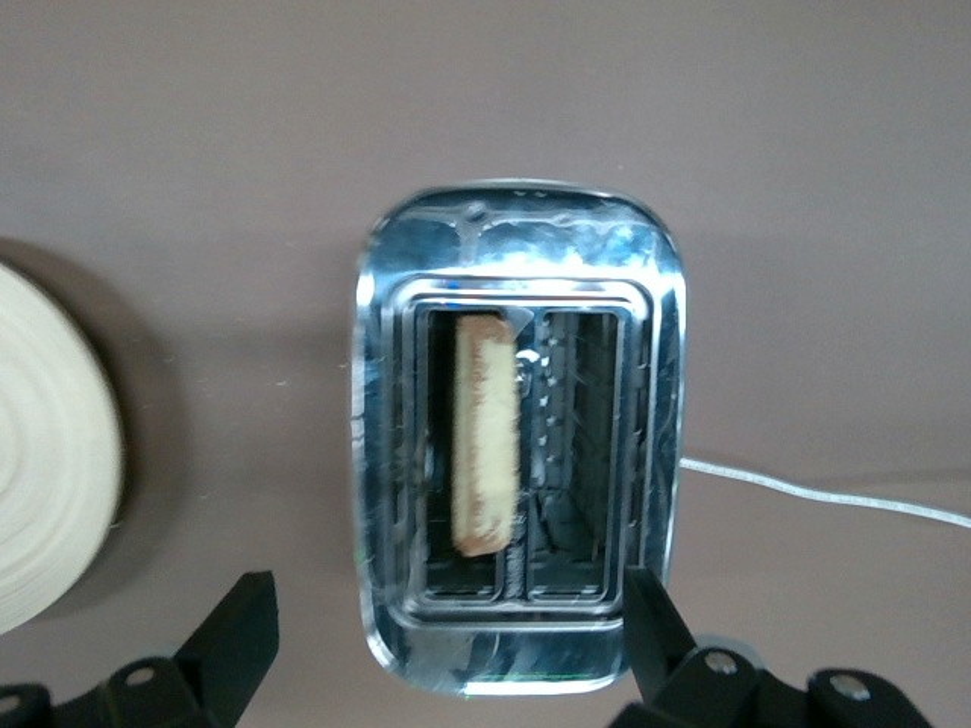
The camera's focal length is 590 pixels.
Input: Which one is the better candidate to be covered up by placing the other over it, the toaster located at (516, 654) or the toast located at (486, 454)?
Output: the toast
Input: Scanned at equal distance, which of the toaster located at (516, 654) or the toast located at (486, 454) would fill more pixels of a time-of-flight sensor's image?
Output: the toaster
